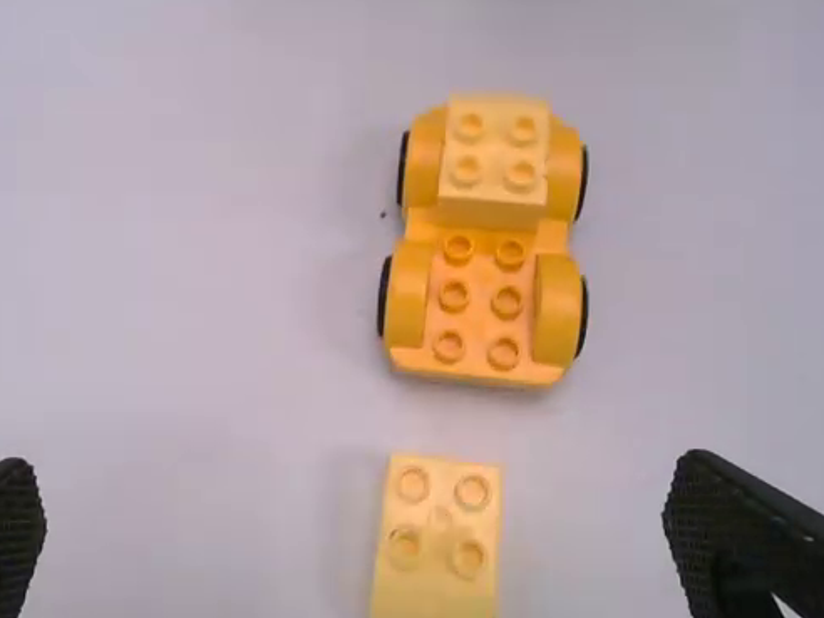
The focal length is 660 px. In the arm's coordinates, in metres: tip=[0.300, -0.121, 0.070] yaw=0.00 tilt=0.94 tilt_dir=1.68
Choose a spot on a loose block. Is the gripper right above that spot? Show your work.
Loose block: pixel (437, 568)
Spot straight below the gripper: (404, 536)
Offset right in the image ≈ 0.008 m
Offset up in the image ≈ -0.008 m
Image right, in the arm's axes = (cos(yaw), sin(yaw)) = (cos(0.00), sin(0.00)) = (1.000, 0.000)
Image up, in the arm's axes = (-sin(yaw), cos(yaw)) = (0.000, 1.000)
Move = offset right × image right + offset up × image up = 0.008 × (1.000, 0.000) + (-0.008) × (0.000, 1.000) = (0.008, -0.008) m
Target = tip + move = (0.300, -0.121) + (0.008, -0.008) = (0.308, -0.129) m
Distance to move = √(0.008² + (-0.008)²) = 0.011 m
Lined up (within 0.02 m)? 0.011 < 0.02, so yes
